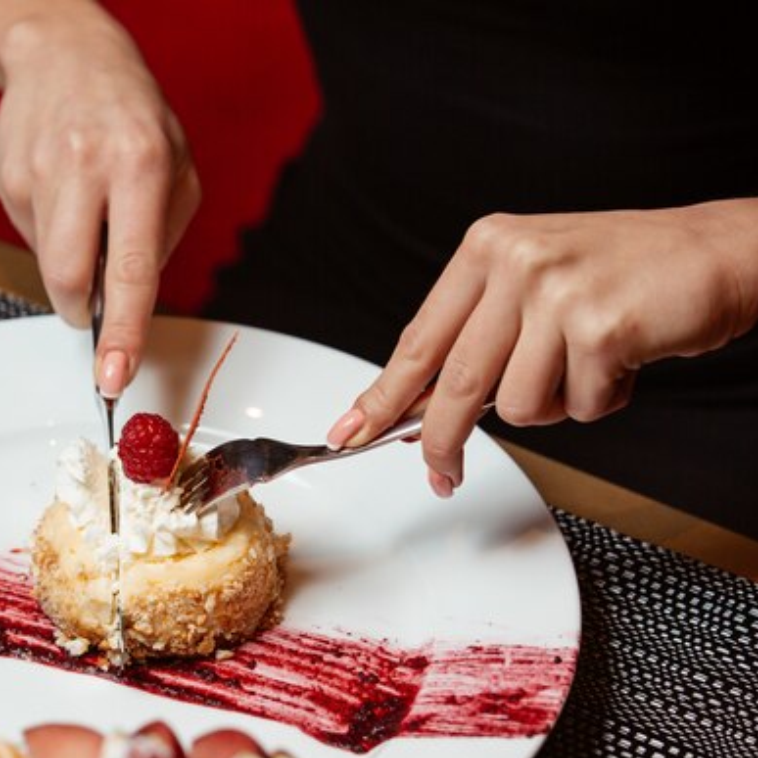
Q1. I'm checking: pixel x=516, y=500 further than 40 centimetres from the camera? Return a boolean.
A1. True

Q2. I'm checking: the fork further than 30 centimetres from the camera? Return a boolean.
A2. True

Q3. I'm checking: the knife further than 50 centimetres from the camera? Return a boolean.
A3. True

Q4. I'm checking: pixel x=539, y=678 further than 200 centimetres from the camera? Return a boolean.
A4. False

